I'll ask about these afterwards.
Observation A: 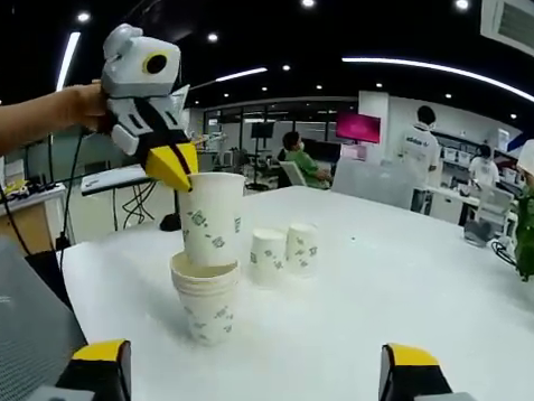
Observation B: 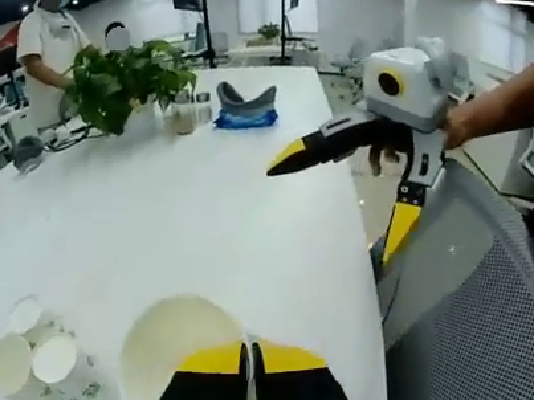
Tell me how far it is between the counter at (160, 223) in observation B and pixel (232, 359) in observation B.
0.391 meters
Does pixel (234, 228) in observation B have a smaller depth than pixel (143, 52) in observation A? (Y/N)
N
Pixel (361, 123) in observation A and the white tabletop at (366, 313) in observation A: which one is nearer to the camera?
The white tabletop at (366, 313) in observation A
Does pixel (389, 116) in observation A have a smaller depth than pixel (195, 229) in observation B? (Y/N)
N
